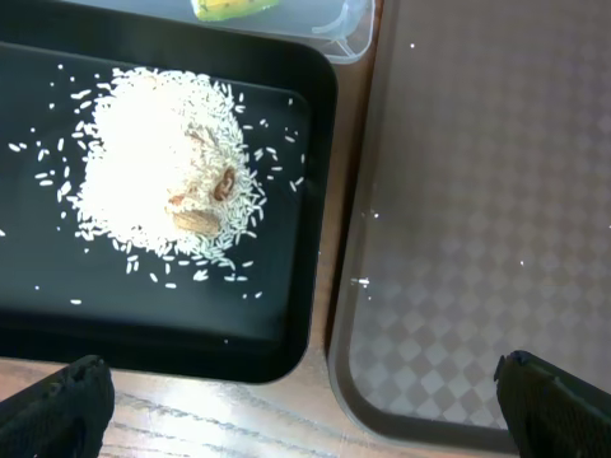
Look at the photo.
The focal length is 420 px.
The lateral move that lines the hand up with the black tray located at (195,331) is 6 cm left.
For the fingertips to be even with the black tray located at (195,331), the arm must advance 12 cm.
